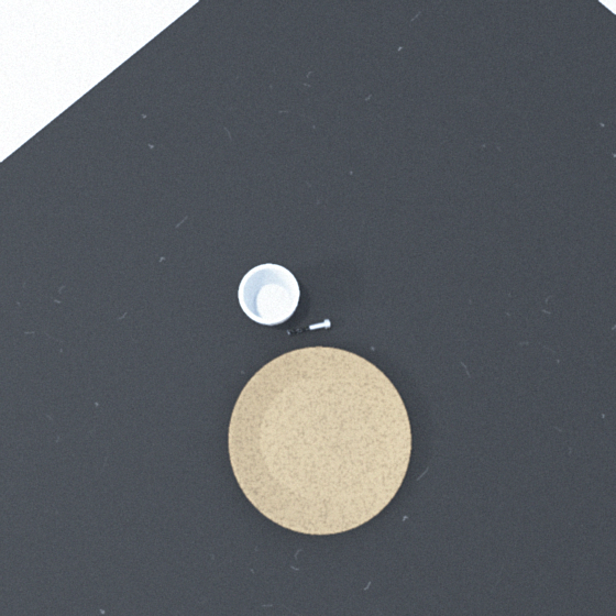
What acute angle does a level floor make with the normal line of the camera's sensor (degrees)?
about 79°
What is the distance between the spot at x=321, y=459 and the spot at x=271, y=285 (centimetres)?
about 16 cm
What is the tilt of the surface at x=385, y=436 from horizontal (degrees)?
about 24°
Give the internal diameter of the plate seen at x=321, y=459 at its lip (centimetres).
about 15 cm
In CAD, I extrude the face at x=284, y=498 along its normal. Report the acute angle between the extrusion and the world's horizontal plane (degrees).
about 66°
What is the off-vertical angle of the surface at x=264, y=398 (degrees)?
about 66°
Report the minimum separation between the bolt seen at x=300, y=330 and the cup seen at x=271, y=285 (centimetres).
about 1 cm
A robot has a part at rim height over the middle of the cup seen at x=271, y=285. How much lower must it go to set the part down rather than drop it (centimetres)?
about 4 cm
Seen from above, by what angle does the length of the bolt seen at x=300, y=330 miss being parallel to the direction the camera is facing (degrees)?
about 78°
